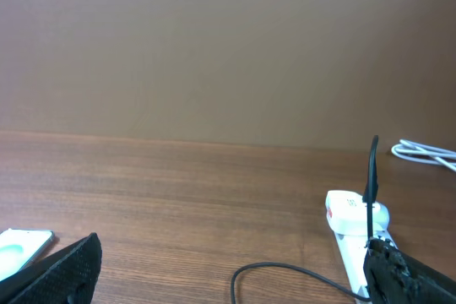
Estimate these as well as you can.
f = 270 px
Input: Say whether the phone is less than 20cm from the pincer tips.
Output: No
Input: Say whether the white adapter is less than 50cm from the pincer tips.
Output: Yes
